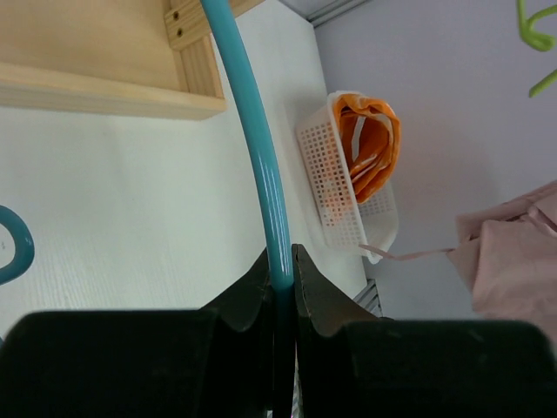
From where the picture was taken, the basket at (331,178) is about 0.671 meters away.
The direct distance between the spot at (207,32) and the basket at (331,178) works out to 0.350 meters.
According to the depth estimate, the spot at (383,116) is 0.603 meters from the camera.
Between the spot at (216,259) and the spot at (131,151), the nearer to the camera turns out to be the spot at (131,151).
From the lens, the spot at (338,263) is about 0.778 meters away.
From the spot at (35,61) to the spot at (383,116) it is 0.503 meters.
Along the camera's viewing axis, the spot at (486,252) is 0.460 meters out.
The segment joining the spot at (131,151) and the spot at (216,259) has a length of 0.175 meters.
